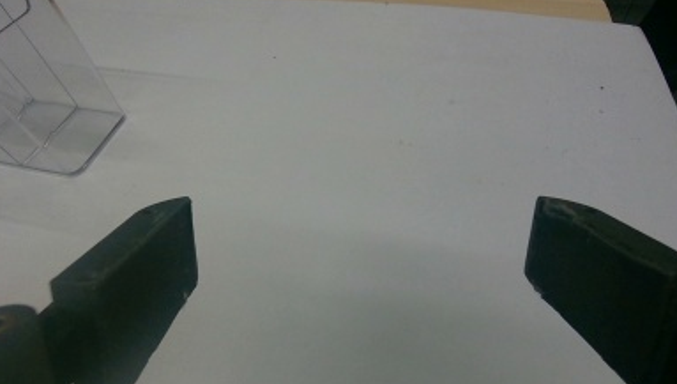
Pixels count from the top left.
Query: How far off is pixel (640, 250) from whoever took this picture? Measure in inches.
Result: 2.7
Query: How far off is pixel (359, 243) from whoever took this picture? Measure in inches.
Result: 7.9
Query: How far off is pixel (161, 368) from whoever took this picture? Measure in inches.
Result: 6.5
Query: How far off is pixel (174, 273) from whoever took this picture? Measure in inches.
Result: 3.2
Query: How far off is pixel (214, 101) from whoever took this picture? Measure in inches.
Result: 10.6
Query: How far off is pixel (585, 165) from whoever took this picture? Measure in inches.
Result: 8.9
